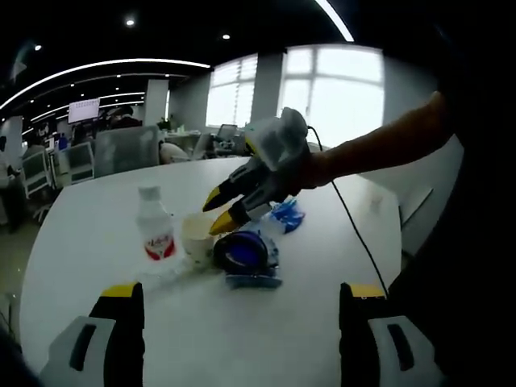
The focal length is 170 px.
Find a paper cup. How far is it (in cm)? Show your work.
Pixel: (197, 241)
Edge pixels: (181, 241), (214, 241)
Apparent span = 214 - 181 = 33 px
Physical span ~ 5.9 cm
Depth = focal length * physical span / apparent span = 170 * 5.9 / 33 = 30.4 cm
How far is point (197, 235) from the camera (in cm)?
29.3
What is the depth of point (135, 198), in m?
0.52
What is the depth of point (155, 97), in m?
4.02
